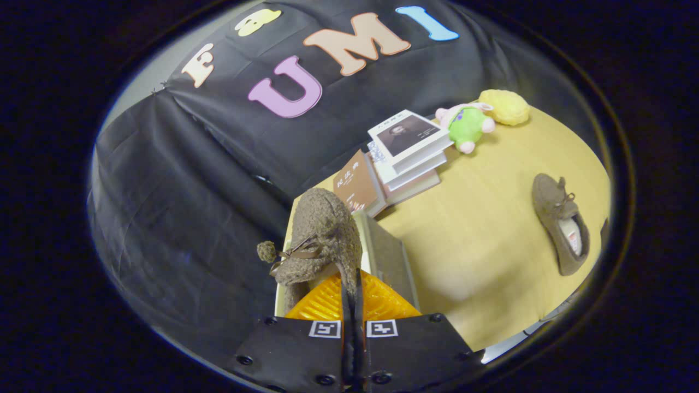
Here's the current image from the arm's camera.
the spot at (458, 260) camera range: 27.7 cm.
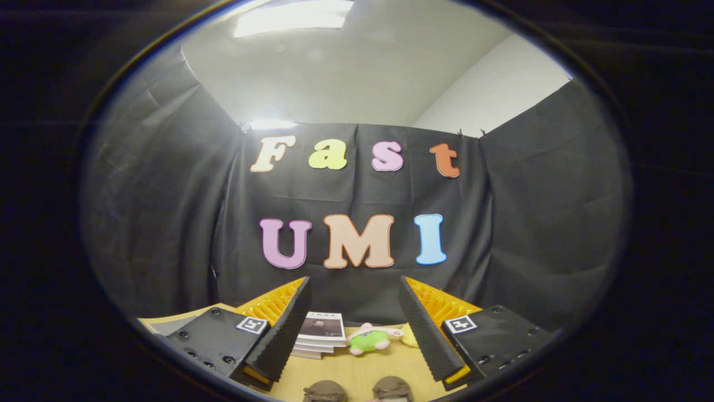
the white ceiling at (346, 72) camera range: 124.4 cm.
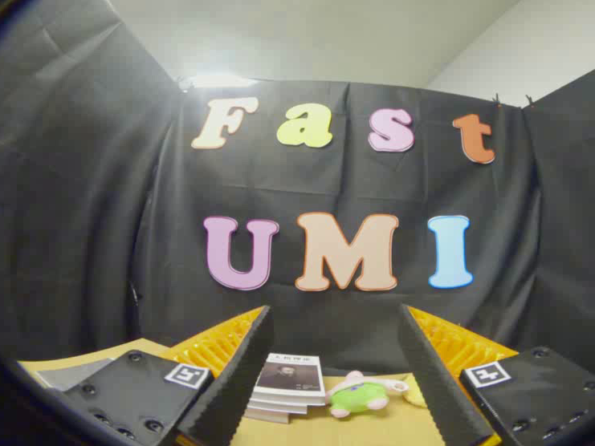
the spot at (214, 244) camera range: 99.5 cm.
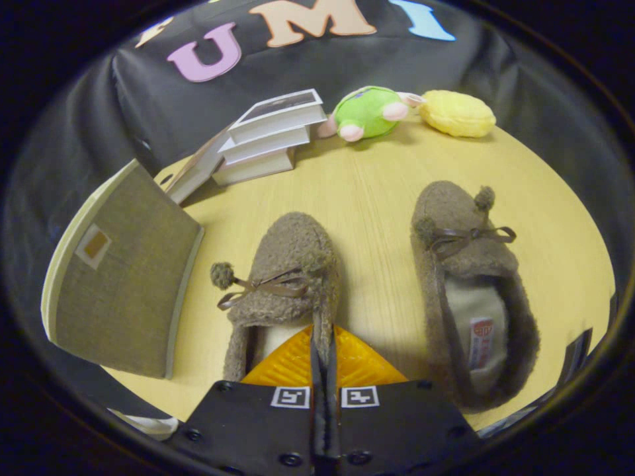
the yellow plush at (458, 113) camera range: 28.3 cm.
